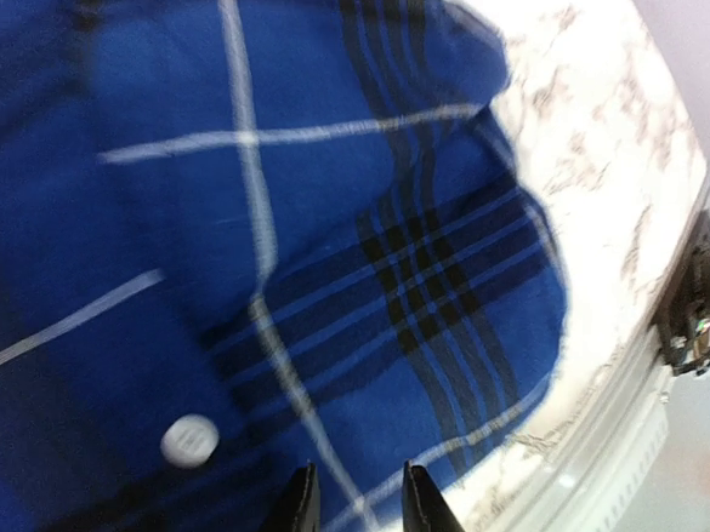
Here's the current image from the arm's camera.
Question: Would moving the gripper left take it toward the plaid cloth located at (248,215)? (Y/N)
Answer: Y

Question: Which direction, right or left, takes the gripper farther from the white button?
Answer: right

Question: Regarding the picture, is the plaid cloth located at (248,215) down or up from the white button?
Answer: up

